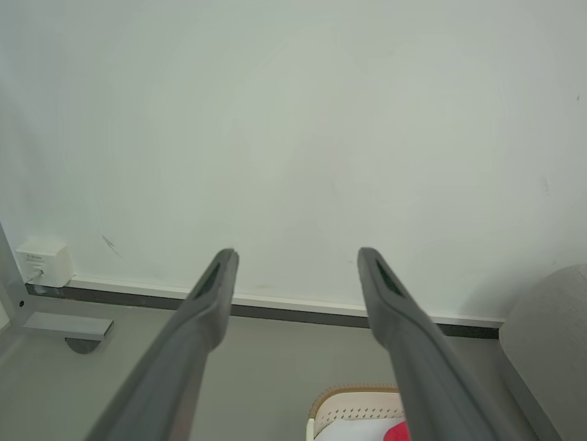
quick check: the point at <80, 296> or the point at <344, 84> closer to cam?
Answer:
The point at <344, 84>.
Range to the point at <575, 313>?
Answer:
About 49.1 centimeters.
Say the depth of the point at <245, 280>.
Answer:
About 71.0 centimeters.
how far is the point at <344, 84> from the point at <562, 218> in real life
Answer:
About 56.3 centimeters.
